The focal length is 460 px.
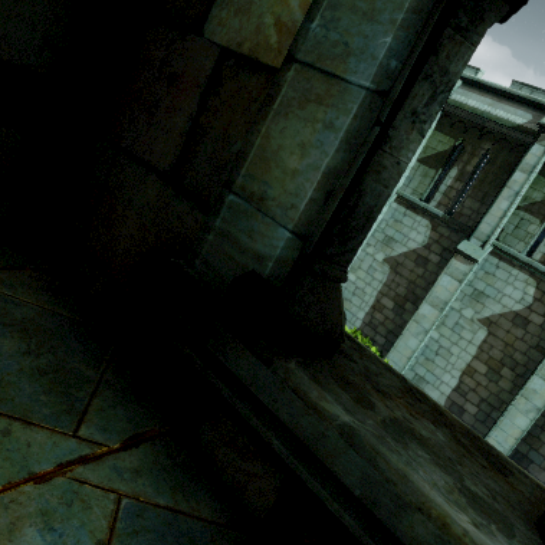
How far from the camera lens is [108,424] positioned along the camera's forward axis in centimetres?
126

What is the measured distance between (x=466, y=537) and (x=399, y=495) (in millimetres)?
128

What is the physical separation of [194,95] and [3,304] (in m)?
0.91

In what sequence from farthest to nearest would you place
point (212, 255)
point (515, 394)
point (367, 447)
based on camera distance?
point (515, 394) → point (212, 255) → point (367, 447)

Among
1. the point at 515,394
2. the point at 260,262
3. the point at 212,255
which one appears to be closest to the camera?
the point at 260,262

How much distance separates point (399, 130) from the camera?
1087mm

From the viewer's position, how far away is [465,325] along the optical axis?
51.1 feet

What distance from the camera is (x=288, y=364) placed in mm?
1130

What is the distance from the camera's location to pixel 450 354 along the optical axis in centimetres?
1573

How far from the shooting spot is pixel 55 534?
0.95 meters

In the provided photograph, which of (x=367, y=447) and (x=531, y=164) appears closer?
(x=367, y=447)

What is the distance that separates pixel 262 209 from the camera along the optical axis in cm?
122

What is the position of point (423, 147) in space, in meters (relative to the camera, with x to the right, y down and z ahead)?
(5.45, -4.60, 16.56)

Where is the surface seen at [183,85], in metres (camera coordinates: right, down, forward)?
(-0.28, -0.59, 1.40)

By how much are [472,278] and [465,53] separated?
15769mm

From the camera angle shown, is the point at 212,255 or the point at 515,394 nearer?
the point at 212,255

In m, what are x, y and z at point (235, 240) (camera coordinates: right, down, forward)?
(-0.11, -0.09, 1.27)

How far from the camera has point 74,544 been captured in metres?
0.95

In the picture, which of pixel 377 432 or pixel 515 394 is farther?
pixel 515 394

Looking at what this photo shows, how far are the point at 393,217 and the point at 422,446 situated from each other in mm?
16658

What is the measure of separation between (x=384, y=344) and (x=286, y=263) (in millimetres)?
16367

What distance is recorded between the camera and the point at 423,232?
54.0 feet

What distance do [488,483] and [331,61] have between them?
105 centimetres
